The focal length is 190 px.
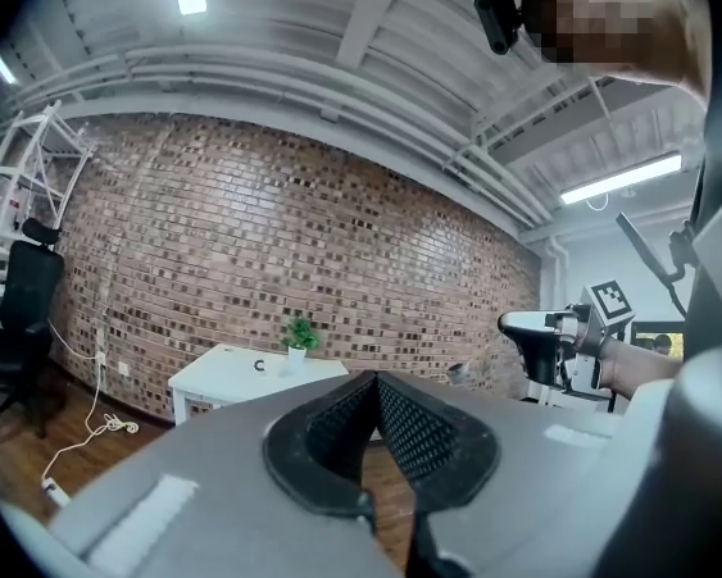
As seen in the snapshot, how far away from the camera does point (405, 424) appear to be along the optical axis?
0.078 metres

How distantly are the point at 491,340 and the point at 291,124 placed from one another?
2.842 meters

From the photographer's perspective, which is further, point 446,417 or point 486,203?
point 486,203

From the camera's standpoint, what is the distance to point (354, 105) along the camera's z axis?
104.2 cm

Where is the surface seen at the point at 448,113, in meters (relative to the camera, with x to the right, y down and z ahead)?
(0.765, -1.584, 1.260)

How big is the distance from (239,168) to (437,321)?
6.468ft

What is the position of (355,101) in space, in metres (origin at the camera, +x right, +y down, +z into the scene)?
(-0.054, -1.298, 1.016)

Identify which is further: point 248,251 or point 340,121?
point 340,121

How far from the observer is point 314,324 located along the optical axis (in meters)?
1.273

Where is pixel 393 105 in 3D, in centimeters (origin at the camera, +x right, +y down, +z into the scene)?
(23.6, -146.1, 116.4)

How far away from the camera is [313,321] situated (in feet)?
4.168

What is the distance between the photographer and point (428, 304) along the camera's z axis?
5.178 ft

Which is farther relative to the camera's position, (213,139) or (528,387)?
(528,387)

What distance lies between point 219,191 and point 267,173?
1.151 ft

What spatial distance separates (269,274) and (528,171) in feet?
9.193

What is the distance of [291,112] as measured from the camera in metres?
1.217

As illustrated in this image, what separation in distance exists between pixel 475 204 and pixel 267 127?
215.8 centimetres

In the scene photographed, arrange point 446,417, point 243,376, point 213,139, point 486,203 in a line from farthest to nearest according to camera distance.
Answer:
point 486,203, point 213,139, point 243,376, point 446,417

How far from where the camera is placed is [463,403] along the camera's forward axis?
0.071m

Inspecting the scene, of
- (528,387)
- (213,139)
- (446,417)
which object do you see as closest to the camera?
(446,417)

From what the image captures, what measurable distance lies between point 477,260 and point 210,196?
2.387m

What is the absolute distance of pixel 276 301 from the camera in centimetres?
119.7

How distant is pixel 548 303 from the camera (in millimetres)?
2338
